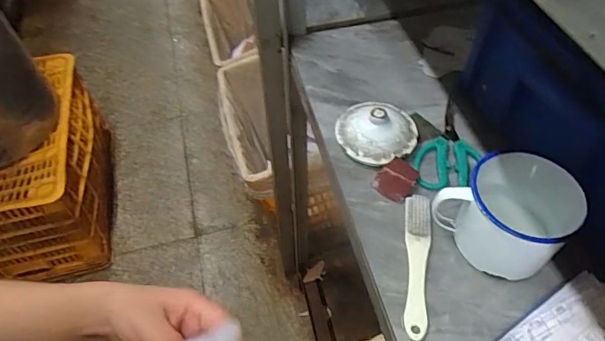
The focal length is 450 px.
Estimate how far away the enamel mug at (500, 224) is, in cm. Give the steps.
Edges: (461, 255), (567, 170)
Physical size ≈ 14.0 cm
Size in the image = √((567 − 461)² + (255 − 170)²) = 136 px
Depth = focal length × physical size / size in the image = 450 × 14.0 / 136 = 46.3 cm
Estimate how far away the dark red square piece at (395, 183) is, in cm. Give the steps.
Edges: (410, 165), (381, 195)
Physical size ≈ 5.1 cm
Size in the image = √((410 − 381)² + (195 − 165)²) = 42 px
Depth = focal length × physical size / size in the image = 450 × 5.1 / 42 = 54.6 cm
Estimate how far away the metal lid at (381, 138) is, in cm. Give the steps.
Edges: (334, 133), (418, 133)
Physical size ≈ 10.7 cm
Size in the image = 418 − 334 = 84 px
Depth = focal length × physical size / size in the image = 450 × 10.7 / 84 = 57.3 cm
